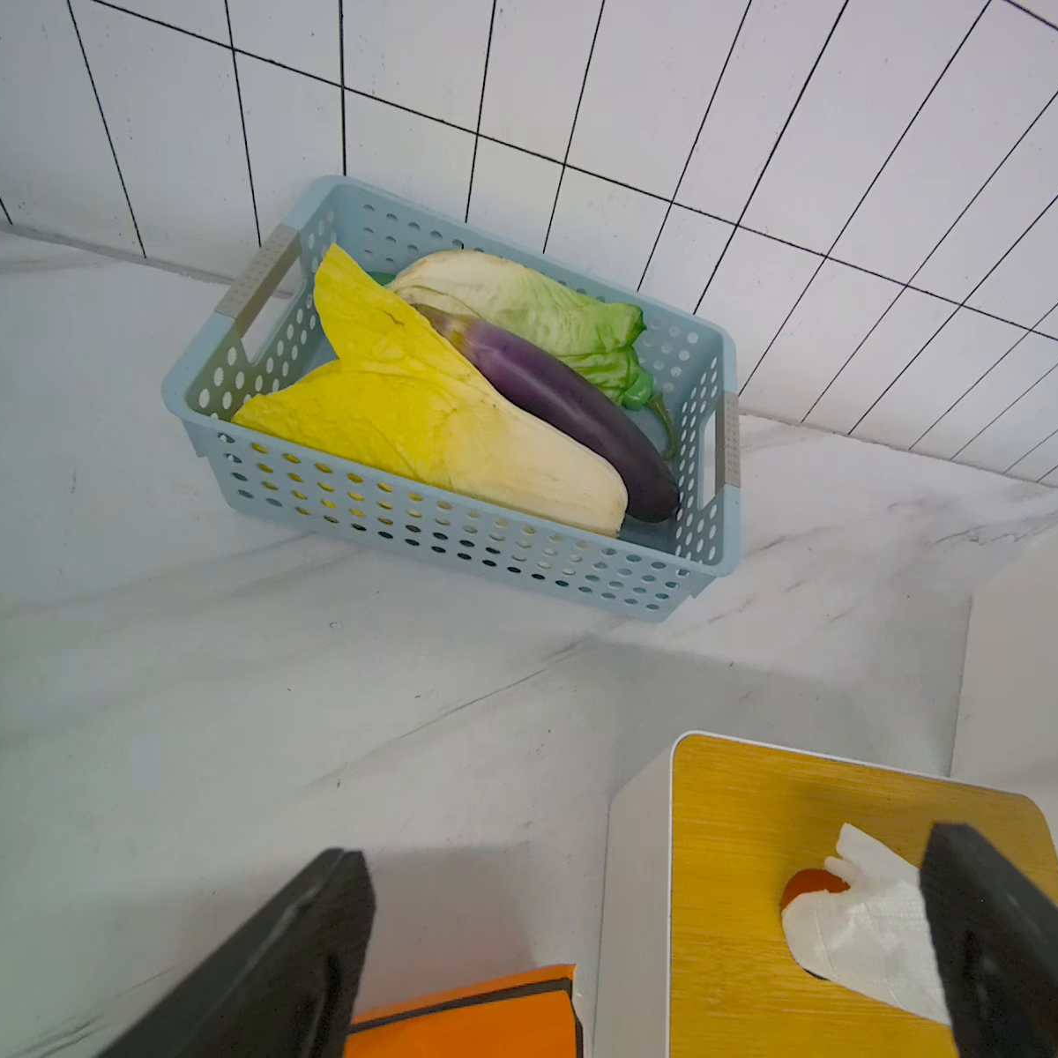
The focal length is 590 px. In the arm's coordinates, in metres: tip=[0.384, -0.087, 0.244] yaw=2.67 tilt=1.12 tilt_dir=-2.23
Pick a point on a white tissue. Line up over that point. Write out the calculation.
White tissue: at (857, 935)
Going straight down, the gripper lands at: (436, 940)
Offset right in the picture ≈ 0.139 m
Offset up in the picture ≈ -0.002 m
Picture right, in the arm's axes = (cos(yaw), sin(yaw)) = (cos(2.67), sin(2.67)) = (-0.891, 0.454)
Picture up, in the arm's axes = (-sin(yaw), cos(yaw)) = (-0.454, -0.891)
Move = offset right × picture right + offset up × picture up = 0.139 × (-0.891, 0.454) + (-0.002) × (-0.454, -0.891) = (-0.123, 0.065) m
Goal = tip + move = (0.384, -0.087) + (-0.123, 0.065) = (0.261, -0.022) m
Length of the move = √((-0.123)² + 0.065²) = 0.139 m
Lined up before moving (within 0.02 m)? 0.139 ≥ 0.02, so no
